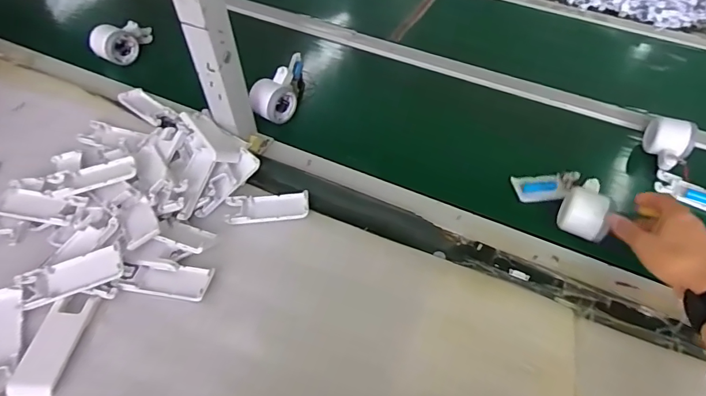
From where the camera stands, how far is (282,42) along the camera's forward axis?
74.7 centimetres

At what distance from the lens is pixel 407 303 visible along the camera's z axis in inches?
19.31

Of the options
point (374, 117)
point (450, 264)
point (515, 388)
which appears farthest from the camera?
point (374, 117)

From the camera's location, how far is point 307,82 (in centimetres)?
75.3

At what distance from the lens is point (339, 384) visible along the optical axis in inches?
18.19

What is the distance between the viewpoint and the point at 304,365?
46.3cm

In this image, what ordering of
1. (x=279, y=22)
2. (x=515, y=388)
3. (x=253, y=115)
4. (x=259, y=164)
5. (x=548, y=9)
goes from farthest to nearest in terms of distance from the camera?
(x=548, y=9) > (x=279, y=22) > (x=253, y=115) > (x=259, y=164) > (x=515, y=388)

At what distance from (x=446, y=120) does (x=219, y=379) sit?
594 mm

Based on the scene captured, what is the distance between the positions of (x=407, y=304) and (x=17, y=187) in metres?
0.494

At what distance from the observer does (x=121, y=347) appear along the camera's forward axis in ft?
1.560

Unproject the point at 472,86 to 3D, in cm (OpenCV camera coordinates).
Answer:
(23.2, -21.7, 81.5)

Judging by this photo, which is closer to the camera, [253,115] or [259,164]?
[259,164]

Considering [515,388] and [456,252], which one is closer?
[515,388]

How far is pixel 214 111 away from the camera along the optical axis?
59.1 cm

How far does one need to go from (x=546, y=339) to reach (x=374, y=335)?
0.187 meters

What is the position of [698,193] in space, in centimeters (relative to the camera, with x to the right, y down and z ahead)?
(48.9, -0.7, 57.4)

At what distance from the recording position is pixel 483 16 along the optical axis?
53.01 inches

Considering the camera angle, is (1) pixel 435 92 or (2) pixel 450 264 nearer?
(2) pixel 450 264

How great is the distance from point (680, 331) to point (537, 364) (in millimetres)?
177

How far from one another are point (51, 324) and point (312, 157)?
1.168ft

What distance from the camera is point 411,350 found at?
477 mm

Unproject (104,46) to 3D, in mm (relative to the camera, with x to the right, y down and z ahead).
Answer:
(-416, -256, 747)

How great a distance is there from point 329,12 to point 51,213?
209.4cm
